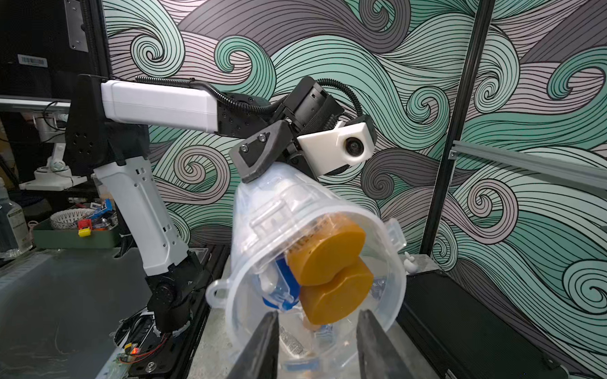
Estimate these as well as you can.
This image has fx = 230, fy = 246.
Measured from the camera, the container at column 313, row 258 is 0.11 metres away.
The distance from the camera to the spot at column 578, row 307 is 0.43 metres.
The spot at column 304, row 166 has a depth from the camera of 0.26 metres.
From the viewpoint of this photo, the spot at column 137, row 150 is 0.41 metres away.
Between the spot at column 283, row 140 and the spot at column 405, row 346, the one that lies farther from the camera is the spot at column 405, row 346.
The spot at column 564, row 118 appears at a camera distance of 0.47 metres.
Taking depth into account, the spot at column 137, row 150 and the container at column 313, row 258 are 0.43 metres apart.
